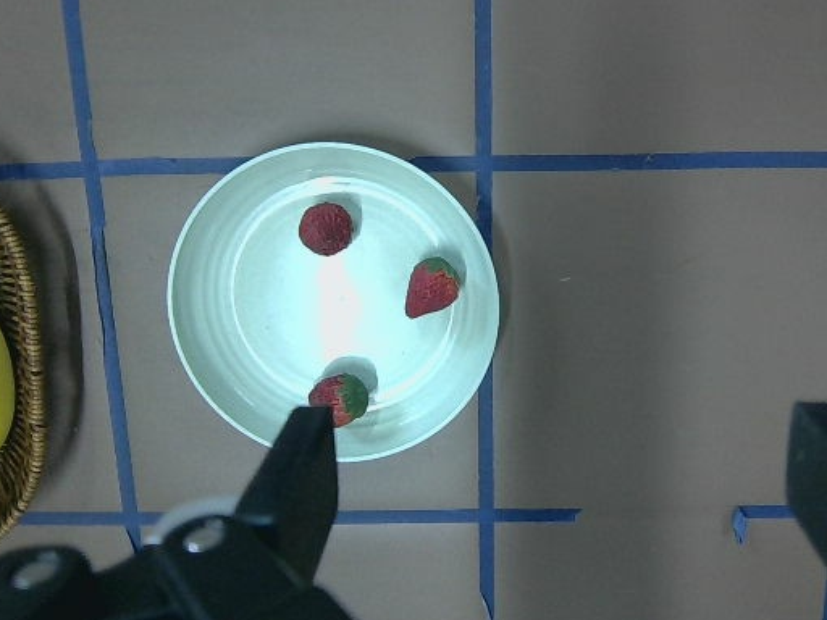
> How far in front of the end effector tip, along its axis, is the strawberry @ (433, 288)? Answer in mm.
Approx. 292 millimeters.
> how far to the plate @ (272, 317) from the fingertips
Answer in mm.
roughly 366 millimeters
> Compared with the jaws, is the strawberry @ (433, 288) on the left or the right?
left
